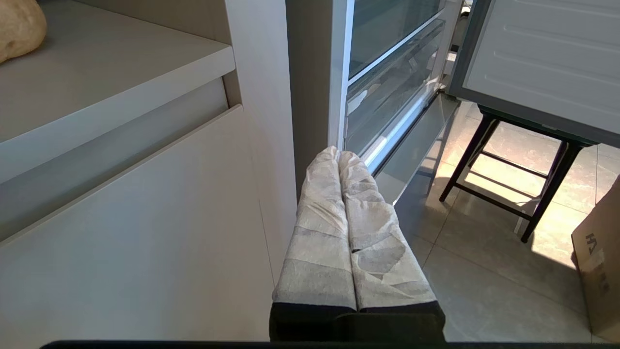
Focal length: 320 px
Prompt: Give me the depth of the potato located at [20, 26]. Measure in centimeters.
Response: approximately 21.9 cm

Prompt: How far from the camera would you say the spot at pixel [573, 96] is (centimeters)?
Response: approximately 64.8 cm

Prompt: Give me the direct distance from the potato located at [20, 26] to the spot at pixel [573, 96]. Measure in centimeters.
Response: approximately 87.1 cm

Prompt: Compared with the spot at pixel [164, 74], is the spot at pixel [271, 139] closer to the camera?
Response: no

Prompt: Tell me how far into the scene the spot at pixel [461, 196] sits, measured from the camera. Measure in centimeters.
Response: approximately 154.9 cm

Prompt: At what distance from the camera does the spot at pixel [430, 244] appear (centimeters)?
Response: approximately 134.8 cm

